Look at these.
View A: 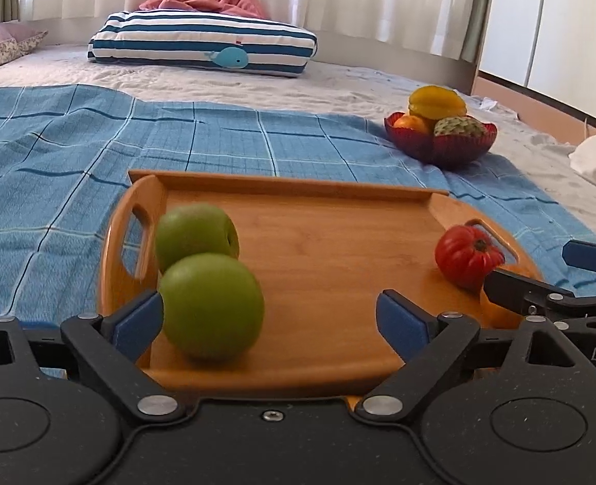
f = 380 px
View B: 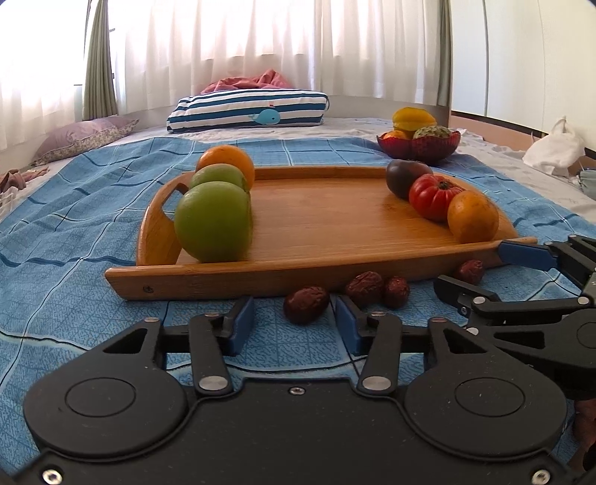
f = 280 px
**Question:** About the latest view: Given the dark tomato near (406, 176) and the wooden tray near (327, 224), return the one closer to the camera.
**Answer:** wooden tray

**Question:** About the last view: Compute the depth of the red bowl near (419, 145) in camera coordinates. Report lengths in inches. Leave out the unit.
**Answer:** 22.0

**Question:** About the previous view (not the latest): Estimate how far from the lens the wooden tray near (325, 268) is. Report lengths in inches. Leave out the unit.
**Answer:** 12.4

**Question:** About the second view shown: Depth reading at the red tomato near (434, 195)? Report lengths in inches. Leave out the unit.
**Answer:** 10.3

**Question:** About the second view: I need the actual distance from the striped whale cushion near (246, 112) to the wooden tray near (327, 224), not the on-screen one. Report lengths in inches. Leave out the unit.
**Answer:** 39.0

